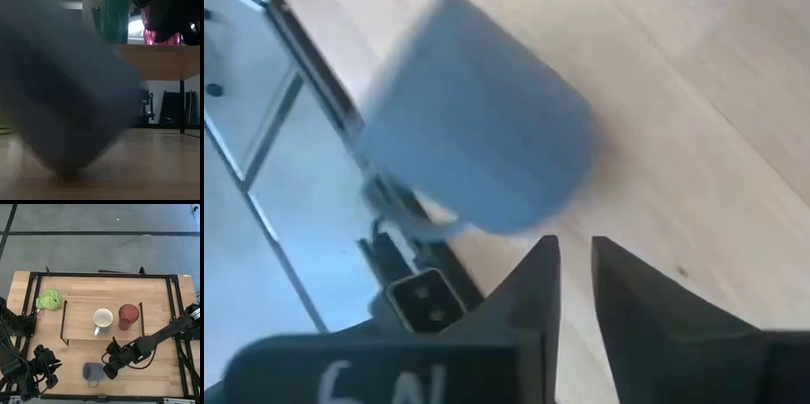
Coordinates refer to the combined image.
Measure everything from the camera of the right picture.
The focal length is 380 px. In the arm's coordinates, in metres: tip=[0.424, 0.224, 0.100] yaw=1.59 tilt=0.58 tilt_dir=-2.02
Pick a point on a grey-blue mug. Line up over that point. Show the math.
Grey-blue mug: pixel (477, 125)
Going straight down, the gripper lands at: (662, 213)
Error right in the picture ≈ -0.050 m
Error up in the picture ≈ 0.041 m
Picture right, in the arm's axes = (cos(yaw), sin(yaw)) = (cos(1.59), sin(1.59)) = (-0.019, 1.000)
Picture up, in the arm's axes = (-sin(yaw), cos(yaw)) = (-1.000, -0.019)
Move = error right × picture right + error up × picture up = -0.050 × (-0.019, 1.000) + 0.041 × (-1.000, -0.019) = (-0.040, -0.051) m
Target = tip + move = (0.424, 0.224) + (-0.040, -0.051) = (0.384, 0.173) m
Length of the move = √((-0.040)² + (-0.051)²) = 0.065 m
Lined up before moving (within 0.02 m)? 0.065 ≥ 0.02, so no
